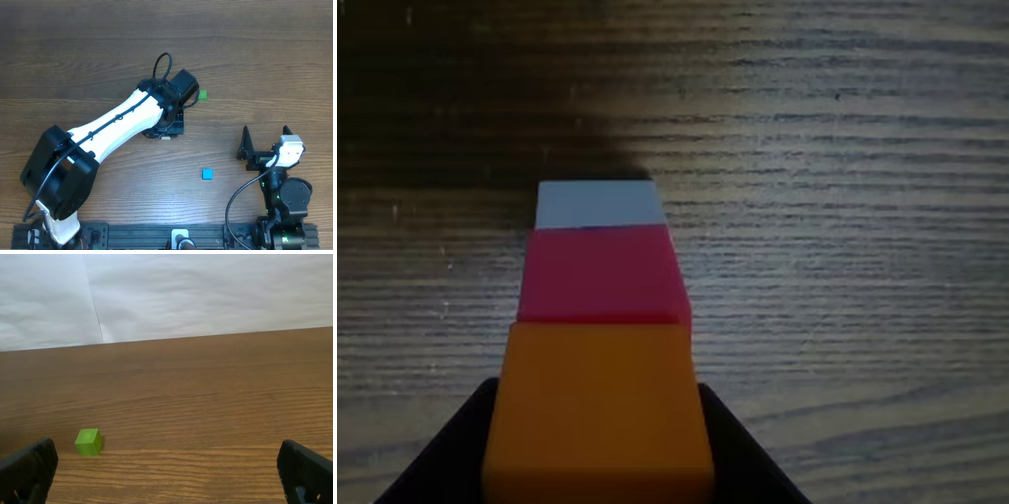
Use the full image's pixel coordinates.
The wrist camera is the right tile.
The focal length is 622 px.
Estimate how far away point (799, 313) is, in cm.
15.5
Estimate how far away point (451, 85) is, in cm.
12.9
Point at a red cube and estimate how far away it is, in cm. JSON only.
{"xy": [602, 278], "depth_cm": 10.0}
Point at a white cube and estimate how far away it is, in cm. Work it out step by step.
Pixel: (602, 204)
Opposite edges: (537, 204), (661, 204)
Size in the image = 661 - 537 = 124 px
Actual size: about 2.5 cm
Depth = focal length * actual size / size in the image = 622 * 2.5 / 124 = 12.5 cm
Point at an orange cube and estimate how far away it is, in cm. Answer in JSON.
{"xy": [598, 408], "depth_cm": 7.6}
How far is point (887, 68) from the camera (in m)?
0.132
